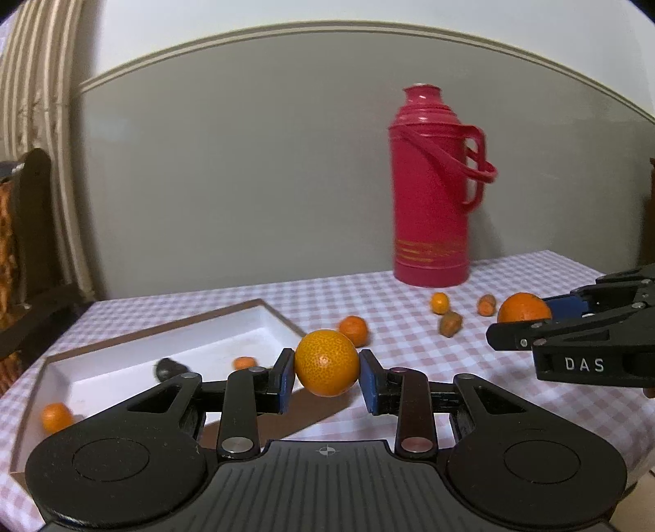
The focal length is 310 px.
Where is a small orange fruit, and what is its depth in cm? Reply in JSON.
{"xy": [326, 361], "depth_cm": 13.6}
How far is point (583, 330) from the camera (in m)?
0.110
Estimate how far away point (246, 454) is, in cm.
5.8
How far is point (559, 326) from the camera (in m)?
0.126
